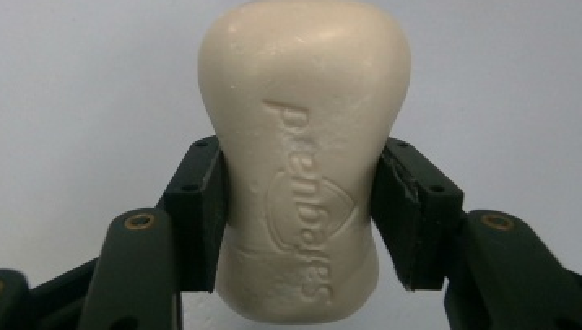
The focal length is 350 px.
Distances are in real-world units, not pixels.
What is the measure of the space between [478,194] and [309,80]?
163 mm

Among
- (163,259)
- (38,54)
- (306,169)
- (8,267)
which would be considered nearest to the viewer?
(163,259)

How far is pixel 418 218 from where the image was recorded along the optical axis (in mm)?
77

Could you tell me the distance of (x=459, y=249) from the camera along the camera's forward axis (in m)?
0.075

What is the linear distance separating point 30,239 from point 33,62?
108 mm

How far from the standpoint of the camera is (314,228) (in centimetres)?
9.1

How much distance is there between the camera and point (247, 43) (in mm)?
79

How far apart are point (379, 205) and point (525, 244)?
3.6 cm

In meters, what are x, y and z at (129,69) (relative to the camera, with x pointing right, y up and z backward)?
(-0.099, 0.059, -0.211)

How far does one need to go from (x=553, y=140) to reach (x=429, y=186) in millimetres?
185

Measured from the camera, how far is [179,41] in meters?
0.218

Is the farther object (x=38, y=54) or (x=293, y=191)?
(x=38, y=54)

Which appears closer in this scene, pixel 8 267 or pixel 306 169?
pixel 306 169

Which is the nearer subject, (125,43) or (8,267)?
(8,267)

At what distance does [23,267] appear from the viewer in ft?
0.581

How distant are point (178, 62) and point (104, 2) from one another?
0.067 metres

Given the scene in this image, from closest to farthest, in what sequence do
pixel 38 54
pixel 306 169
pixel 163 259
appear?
pixel 163 259
pixel 306 169
pixel 38 54

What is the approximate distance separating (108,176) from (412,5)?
0.708 feet

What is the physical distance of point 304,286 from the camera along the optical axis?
0.308 ft

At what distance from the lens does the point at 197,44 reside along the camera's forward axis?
0.715 feet

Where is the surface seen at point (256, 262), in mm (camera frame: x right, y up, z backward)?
(-9, -26, -94)

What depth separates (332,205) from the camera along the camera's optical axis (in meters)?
0.091

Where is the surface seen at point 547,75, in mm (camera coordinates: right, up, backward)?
(158, 55, -225)
